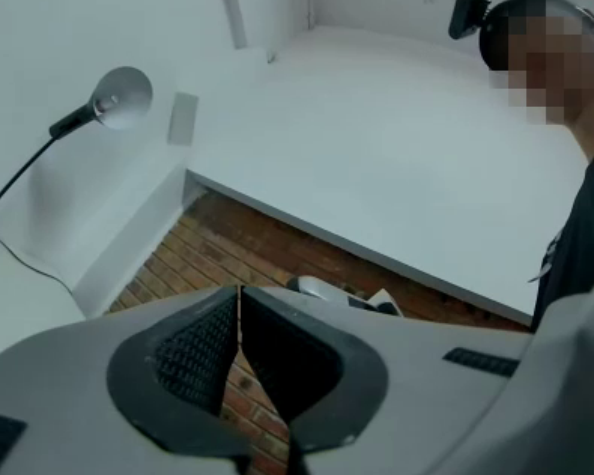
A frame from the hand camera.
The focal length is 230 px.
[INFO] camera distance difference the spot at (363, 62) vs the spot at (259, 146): 22.8 cm
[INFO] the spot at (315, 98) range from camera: 88.5 cm
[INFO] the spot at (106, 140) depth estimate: 51.2 cm
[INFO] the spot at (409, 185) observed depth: 70.8 cm
